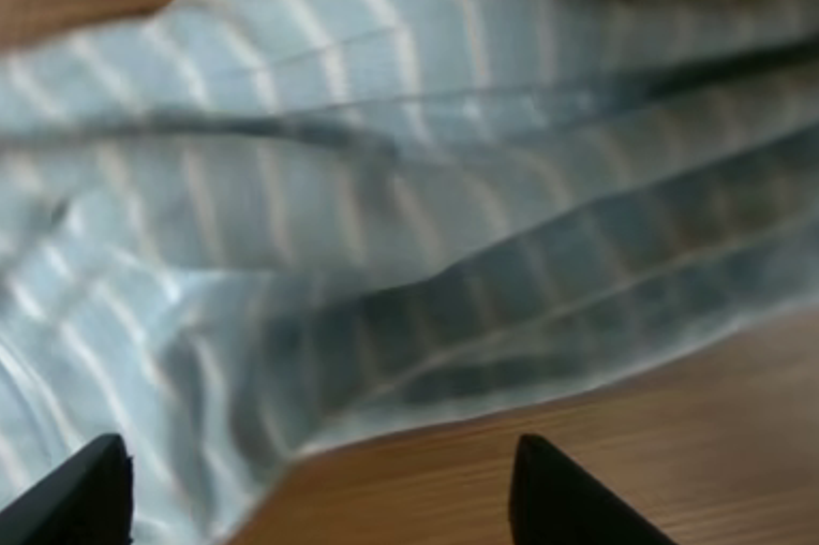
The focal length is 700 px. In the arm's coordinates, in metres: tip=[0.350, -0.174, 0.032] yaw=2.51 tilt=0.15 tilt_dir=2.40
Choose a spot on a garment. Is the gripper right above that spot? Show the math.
Garment: at (341, 207)
Spot straight below the gripper: (292, 311)
Gap right in the image ≈ 0.008 m
Gap up in the image ≈ 0.022 m
Image right, in the arm's axes = (cos(yaw), sin(yaw)) = (cos(2.51), sin(2.51)) = (-0.807, 0.590)
Image up, in the arm's axes = (-sin(yaw), cos(yaw)) = (-0.590, -0.807)
Move = gap right × image right + gap up × image up = 0.008 × (-0.807, 0.590) + 0.022 × (-0.590, -0.807) = (-0.019, -0.013) m
Goal = tip + move = (0.350, -0.174) + (-0.019, -0.013) = (0.331, -0.187) m
Distance to move = √((-0.019)² + (-0.013)²) = 0.023 m
Lined up (within 0.02 m)? 0.023 ≥ 0.02, so no
